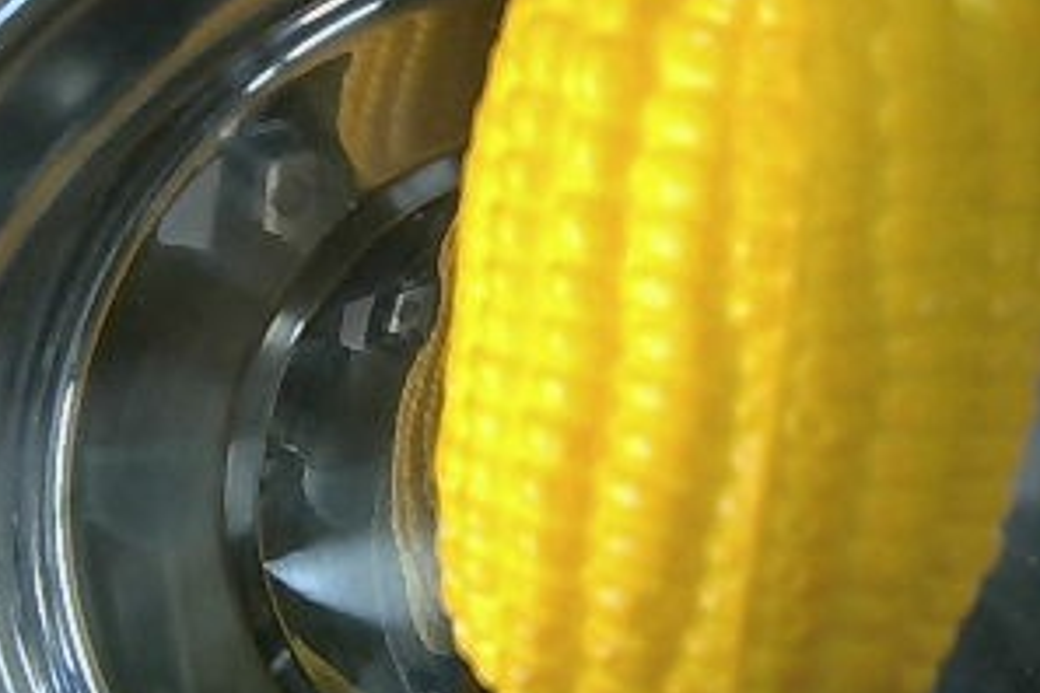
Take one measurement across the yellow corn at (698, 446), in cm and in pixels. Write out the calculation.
Actual size: about 4.9 cm
Edges: (438, 405), (1009, 496)
Apparent size = sqrt((1009 - 438)^2 + (496 - 405)^2) = 578 px
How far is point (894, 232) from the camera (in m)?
0.126
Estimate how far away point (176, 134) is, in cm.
21.2
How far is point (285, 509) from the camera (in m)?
0.279
